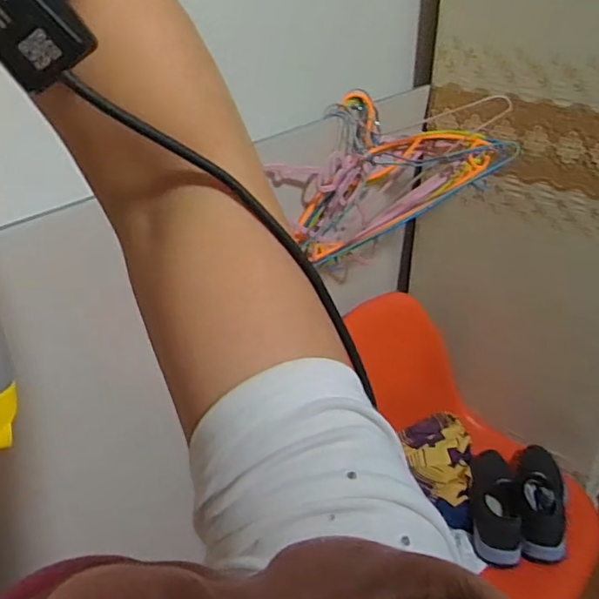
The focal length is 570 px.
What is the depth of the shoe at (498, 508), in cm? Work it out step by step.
Edges: (488, 450), (500, 568)
Physical span across the view ≈ 23.4 cm
Span in pixels = √((500 − 488)² + (568 − 450)²) = 119 px
Depth = focal length × physical span ÷ span in pixels = 570 × 23.4 ÷ 119 = 112.1 cm
